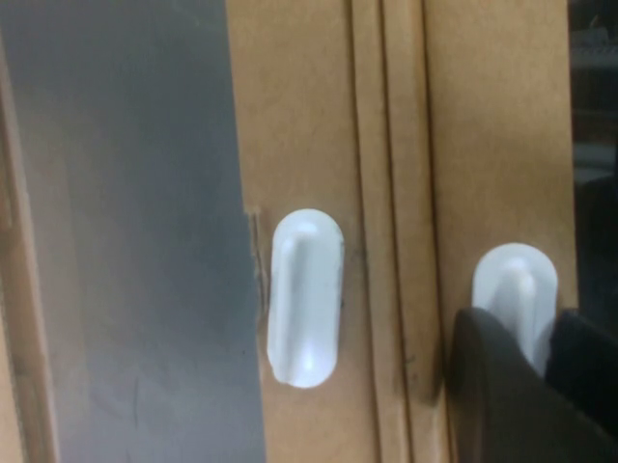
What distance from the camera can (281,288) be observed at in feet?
0.380

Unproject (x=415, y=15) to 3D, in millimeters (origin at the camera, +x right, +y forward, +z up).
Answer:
(21, 109, 41)

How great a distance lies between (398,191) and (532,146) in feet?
0.082

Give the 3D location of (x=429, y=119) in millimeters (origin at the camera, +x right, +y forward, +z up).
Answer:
(24, 112, 23)

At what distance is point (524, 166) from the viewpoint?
0.107 m

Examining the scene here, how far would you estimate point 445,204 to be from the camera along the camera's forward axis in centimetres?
11.0

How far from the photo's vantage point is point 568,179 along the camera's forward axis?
10.5 centimetres

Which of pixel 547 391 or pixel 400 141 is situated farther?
pixel 400 141

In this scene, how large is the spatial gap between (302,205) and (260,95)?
0.077 feet

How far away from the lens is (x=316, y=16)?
4.42 inches

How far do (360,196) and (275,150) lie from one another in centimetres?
1.9

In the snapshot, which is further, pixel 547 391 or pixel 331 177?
pixel 331 177

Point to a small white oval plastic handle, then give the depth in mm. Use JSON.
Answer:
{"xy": [514, 280], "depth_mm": 106}

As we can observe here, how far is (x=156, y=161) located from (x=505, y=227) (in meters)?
0.087

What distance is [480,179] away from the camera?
0.108 m

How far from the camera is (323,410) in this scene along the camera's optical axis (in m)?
0.121

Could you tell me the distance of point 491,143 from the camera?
107 mm
